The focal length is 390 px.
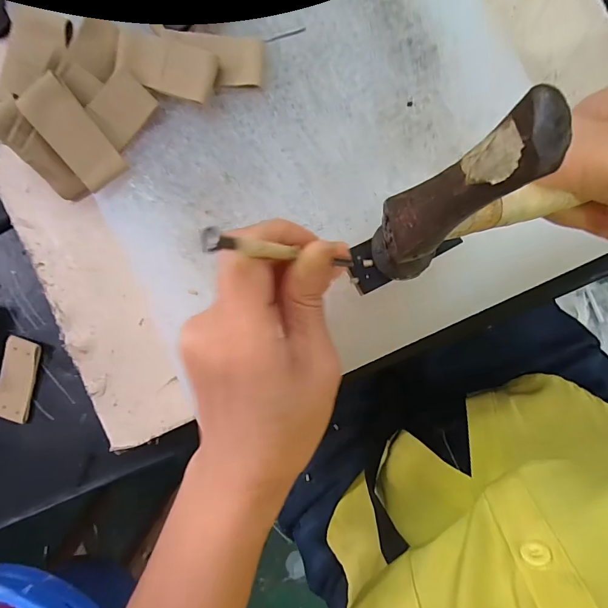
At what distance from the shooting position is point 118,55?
230 millimetres

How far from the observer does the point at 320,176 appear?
230 mm

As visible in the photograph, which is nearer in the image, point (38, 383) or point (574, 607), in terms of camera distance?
point (574, 607)

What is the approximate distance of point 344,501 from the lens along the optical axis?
33.7cm

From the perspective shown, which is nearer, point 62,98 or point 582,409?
point 62,98

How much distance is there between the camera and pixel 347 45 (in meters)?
0.227

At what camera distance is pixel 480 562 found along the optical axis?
19.4 centimetres

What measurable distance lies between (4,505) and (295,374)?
313 mm

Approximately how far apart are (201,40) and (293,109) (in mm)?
62

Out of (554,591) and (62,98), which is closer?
(554,591)

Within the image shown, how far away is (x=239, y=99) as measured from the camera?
0.234m

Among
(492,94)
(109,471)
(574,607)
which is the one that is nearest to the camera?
(574,607)

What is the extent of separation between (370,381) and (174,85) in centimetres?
27.8

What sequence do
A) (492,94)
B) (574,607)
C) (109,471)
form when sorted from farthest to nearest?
(109,471) → (492,94) → (574,607)

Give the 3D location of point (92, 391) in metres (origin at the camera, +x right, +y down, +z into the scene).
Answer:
(-0.143, 0.059, 0.265)

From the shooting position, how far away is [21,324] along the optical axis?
0.986 ft

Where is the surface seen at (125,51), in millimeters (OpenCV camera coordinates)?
(-104, -148, 229)

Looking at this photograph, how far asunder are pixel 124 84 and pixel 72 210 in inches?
3.69

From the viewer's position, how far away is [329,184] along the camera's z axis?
229 millimetres

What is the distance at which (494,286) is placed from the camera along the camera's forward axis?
8.55 inches

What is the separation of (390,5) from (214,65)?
10.6 centimetres

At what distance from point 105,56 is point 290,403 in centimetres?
22.7

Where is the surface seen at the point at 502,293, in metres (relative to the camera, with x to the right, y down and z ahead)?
(0.109, -0.006, 0.216)
